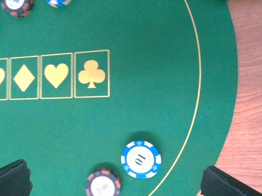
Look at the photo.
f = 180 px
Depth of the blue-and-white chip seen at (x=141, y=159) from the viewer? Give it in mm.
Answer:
About 187 mm
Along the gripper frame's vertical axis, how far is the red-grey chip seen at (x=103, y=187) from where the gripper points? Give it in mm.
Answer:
Down 91 mm
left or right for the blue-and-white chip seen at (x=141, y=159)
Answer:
Right
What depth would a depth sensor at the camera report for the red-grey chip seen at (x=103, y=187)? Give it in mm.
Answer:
About 198 mm
